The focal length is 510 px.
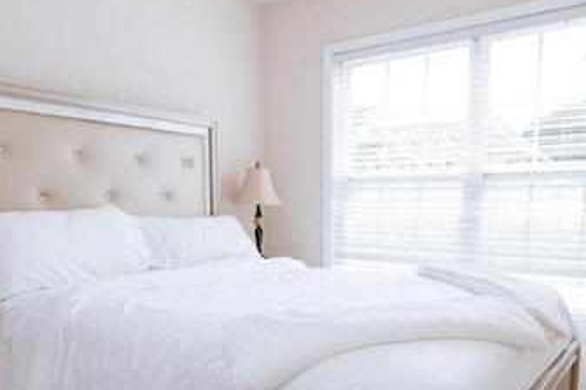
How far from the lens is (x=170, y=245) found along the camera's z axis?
2.58m

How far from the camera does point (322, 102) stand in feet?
11.7

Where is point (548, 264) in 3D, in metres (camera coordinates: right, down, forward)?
(1.37, 0.39, 2.73)

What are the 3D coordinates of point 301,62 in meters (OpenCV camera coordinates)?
(0.06, -0.89, 3.69)

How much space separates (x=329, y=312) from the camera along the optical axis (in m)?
1.34

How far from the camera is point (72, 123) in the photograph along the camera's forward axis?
8.32 ft

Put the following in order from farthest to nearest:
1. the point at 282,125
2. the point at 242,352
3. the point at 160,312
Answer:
the point at 282,125
the point at 160,312
the point at 242,352

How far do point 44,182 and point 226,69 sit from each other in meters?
1.59

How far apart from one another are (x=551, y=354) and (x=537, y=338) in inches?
14.6

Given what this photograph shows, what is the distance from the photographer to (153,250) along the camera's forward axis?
2.52m

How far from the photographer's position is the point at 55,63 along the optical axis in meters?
2.62

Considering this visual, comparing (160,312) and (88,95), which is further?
(88,95)

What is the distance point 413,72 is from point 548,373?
211 centimetres

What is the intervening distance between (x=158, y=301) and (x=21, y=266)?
638mm

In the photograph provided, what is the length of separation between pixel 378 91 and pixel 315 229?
3.27 ft

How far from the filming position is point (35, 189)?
2368 millimetres

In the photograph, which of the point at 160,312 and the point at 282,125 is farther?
the point at 282,125

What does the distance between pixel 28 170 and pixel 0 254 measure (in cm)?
56

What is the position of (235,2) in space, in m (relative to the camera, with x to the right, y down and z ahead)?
(-0.39, -1.27, 3.67)

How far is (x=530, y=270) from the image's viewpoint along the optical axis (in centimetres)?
278

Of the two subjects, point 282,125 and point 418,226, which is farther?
point 282,125

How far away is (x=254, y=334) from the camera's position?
1193 millimetres

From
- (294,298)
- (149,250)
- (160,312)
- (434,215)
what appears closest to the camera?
(160,312)
